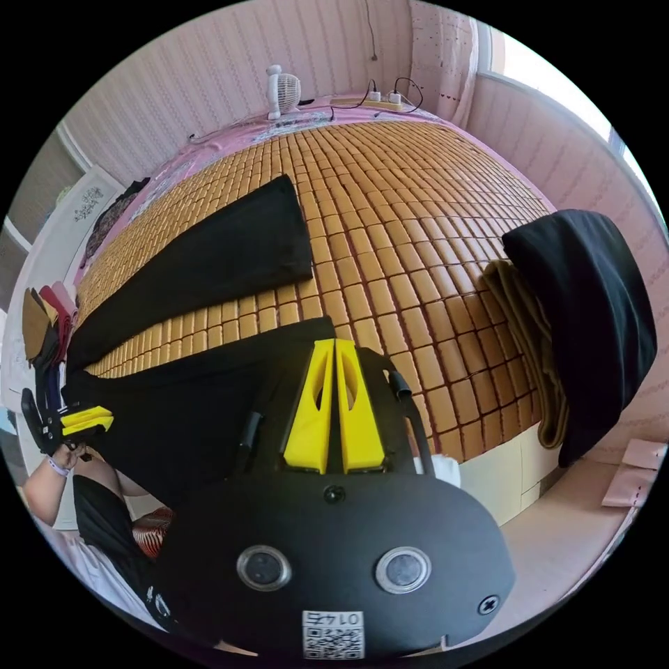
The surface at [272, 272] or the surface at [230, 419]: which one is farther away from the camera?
the surface at [272, 272]

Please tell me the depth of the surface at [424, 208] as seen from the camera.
about 7.8 inches

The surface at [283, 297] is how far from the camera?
about 7.3 inches

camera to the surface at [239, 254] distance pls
about 8.0 inches

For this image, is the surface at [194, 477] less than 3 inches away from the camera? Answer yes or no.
no

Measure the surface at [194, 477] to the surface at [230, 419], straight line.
about 3.5 inches

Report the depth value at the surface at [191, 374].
about 6.8 inches

